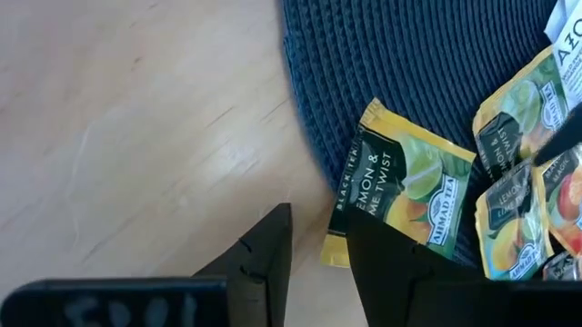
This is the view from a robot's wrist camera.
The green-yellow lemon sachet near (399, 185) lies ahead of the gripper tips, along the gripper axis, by 0.6in.
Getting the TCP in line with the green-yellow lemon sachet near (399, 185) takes 1.3in right and 0.3in up.
